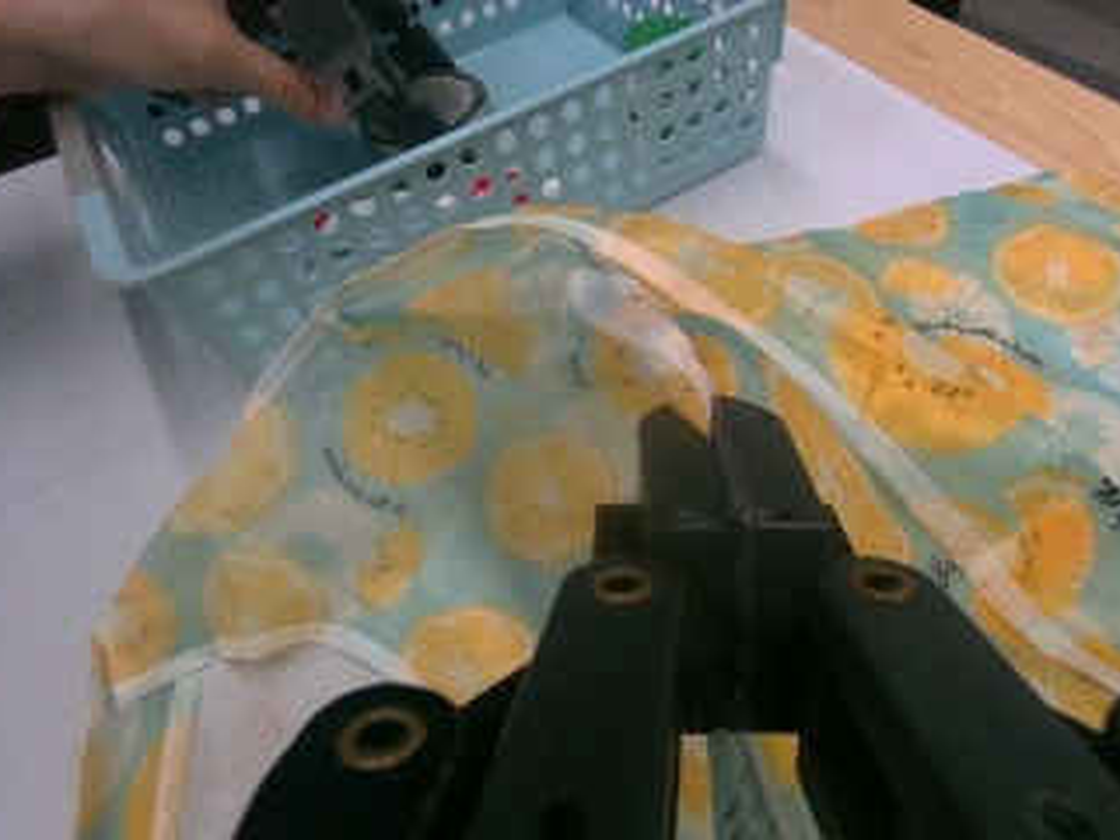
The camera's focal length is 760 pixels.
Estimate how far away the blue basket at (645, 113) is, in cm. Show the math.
Real size ≈ 27.8 cm
Opposite edges: (91, 260), (771, 66)
Size in pixels = √((771 - 91)² + (260 - 66)²) = 707 px
Depth = focal length · real size / size in pixels = 760 · 27.8 / 707 = 29.9 cm
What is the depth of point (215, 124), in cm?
41.4
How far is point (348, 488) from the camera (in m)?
0.25
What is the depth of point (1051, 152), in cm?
38.9
